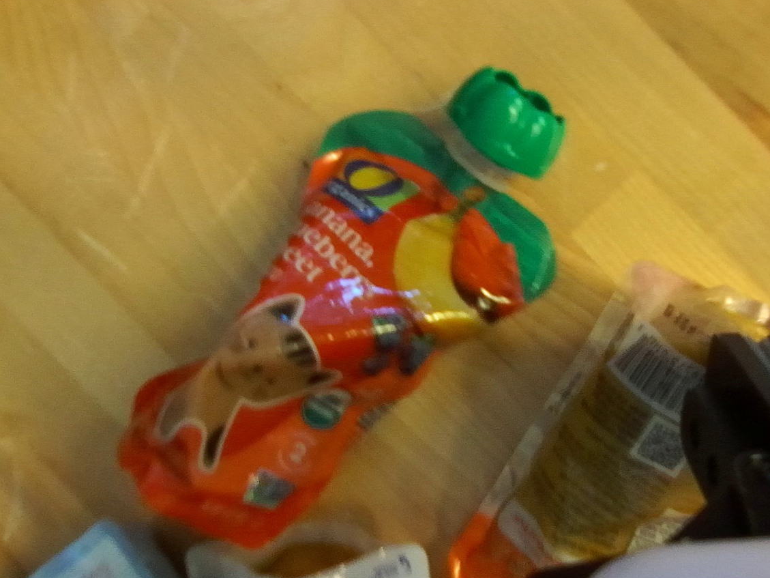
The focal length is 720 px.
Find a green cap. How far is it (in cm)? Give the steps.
Pixel: (504, 117)
Edge pixels: (461, 86), (555, 156)
Apparent size = √((555 − 461)² + (156 − 86)²) = 117 px
Actual size ≈ 2.9 cm
Distance from the camera = focal length × actual size / apparent size = 720 × 2.9 / 117 = 17.8 cm
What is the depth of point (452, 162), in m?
0.191
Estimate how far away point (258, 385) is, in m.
0.177
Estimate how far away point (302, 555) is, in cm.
20.8
